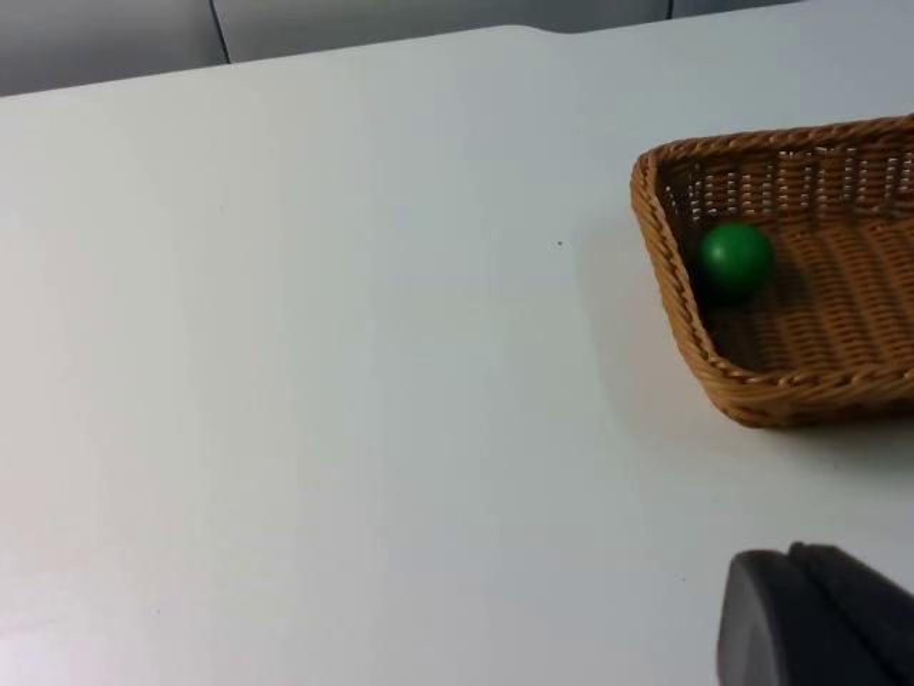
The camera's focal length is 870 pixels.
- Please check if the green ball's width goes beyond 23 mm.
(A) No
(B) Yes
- B
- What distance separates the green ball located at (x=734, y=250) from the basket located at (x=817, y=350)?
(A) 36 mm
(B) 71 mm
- B
